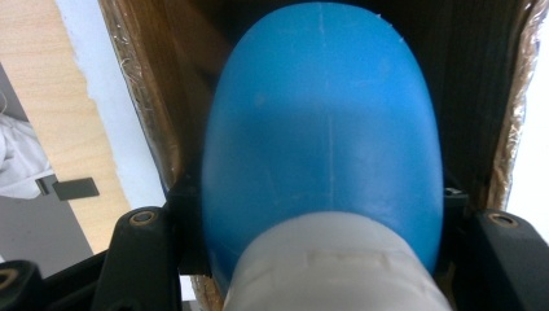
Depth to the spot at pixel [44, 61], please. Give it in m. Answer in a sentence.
The spot at pixel [44, 61] lies at roughly 0.25 m from the camera.
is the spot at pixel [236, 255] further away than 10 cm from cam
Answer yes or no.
no
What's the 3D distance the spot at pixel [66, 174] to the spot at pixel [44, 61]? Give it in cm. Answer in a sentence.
The straight-line distance between the spot at pixel [66, 174] and the spot at pixel [44, 61] is 11 cm.
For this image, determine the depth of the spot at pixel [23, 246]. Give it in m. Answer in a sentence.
The camera sees the spot at pixel [23, 246] at a depth of 1.15 m.
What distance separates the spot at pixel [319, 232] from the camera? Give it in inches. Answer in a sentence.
In this image, the depth of the spot at pixel [319, 232] is roughly 2 in.
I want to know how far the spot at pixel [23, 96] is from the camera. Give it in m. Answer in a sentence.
In this image, the depth of the spot at pixel [23, 96] is roughly 0.26 m.
